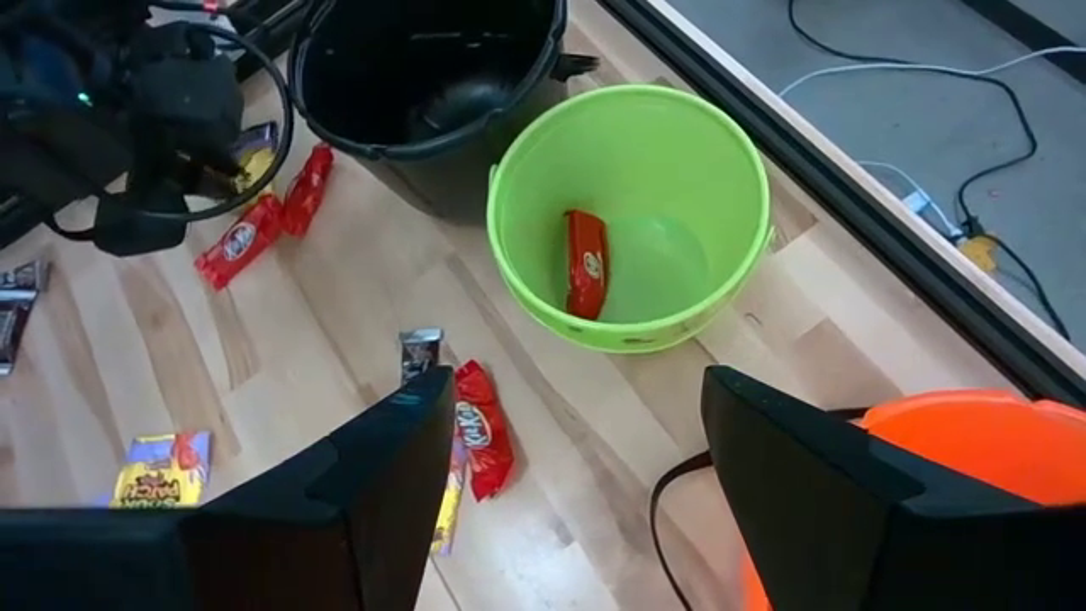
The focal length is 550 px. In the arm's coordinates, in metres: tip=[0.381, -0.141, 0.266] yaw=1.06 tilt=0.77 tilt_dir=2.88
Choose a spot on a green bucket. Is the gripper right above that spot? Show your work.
Green bucket: at (635, 153)
Going straight down, the gripper lands at: (653, 486)
Gap right in the picture ≈ 0.005 m (measured in the arm's xy plane; from this camera angle, the point appears left of the landing spot)
Gap up in the picture ≈ 0.199 m
Picture right, in the arm's axes = (cos(yaw), sin(yaw)) = (cos(1.06), sin(1.06)) = (0.489, 0.872)
Picture up, in the arm's axes = (-sin(yaw), cos(yaw)) = (-0.872, 0.489)
Move = gap right · picture right + gap up · picture up = 0.005 · (0.489, 0.872) + 0.199 · (-0.872, 0.489) = (-0.171, 0.102) m
New position = tip + move = (0.381, -0.141) + (-0.171, 0.102) = (0.210, -0.039) m
Distance to move = √((-0.171)² + 0.102²) = 0.199 m
Lined up (within 0.02 m)? 0.199 ≥ 0.02, so no
